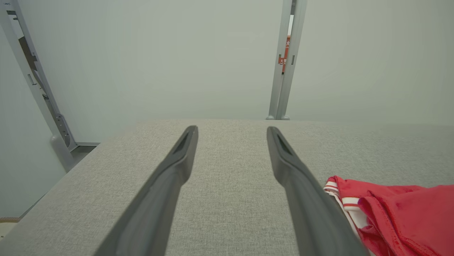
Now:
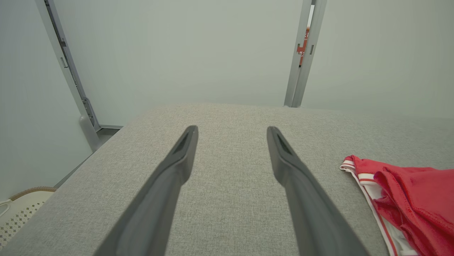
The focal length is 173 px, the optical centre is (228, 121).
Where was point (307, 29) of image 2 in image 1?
[287, 37]
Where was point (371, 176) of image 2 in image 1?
[355, 201]
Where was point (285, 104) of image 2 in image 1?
[269, 116]
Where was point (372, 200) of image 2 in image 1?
[357, 229]
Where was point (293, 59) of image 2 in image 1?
[274, 71]
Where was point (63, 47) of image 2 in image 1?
[33, 62]
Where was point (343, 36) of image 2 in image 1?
[322, 46]
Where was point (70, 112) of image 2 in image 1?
[39, 132]
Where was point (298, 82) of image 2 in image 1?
[280, 92]
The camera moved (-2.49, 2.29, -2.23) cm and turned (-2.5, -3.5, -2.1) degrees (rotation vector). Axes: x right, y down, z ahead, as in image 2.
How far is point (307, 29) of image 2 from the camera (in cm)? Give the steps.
Match in image 1: (287, 37)
Lens distortion: small
Without the rotation = (287, 37) rotated by (2.5, 3.5, 2.1) degrees = (304, 28)
Shift in x = 304 - 307 = -3 px, too small to triangulate
Depth by eye ≈ 65.1 cm
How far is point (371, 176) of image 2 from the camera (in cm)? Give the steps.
Match in image 1: (355, 201)
Lens distortion: small
Without the rotation = (355, 201) rotated by (2.5, 3.5, 2.1) degrees = (366, 200)
Shift in y = 200 - 176 = 24 px
Pixels from centre = 200 - 121 = 79 px
Depth = (focal length · move down - pixels from centre · move ahead) / shift = (173 · 2.29 - 79 · (-2.23)) / 24 = (396.17 - (-176.17)) / 24 = 572.34 / 24 = 23.8 cm
